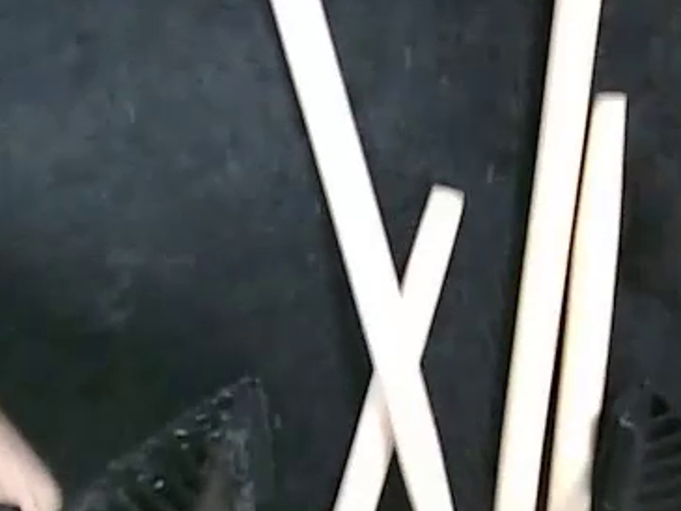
the surface at (245, 250) camera range	0.12 meters.
the surface at (478, 332) z distance from camera	0.12 meters.
lens-to-surface at (364, 47) distance	0.11 meters.
the surface at (510, 414) distance from the surface at (13, 360)	0.07 meters.
Euclidean distance the surface at (308, 273) to the surface at (245, 250)	0.01 meters.
camera range to the surface at (308, 273)	0.12 meters.
